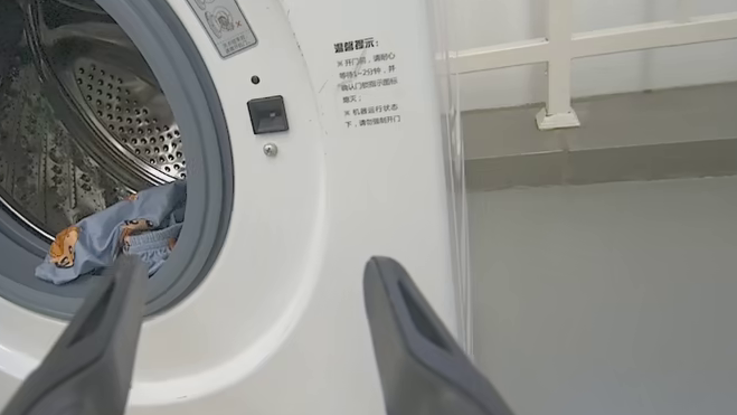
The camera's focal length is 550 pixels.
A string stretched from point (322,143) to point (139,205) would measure 24.4 cm.
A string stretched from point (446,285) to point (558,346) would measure 47.3 cm.
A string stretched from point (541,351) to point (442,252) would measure 47.6 cm.
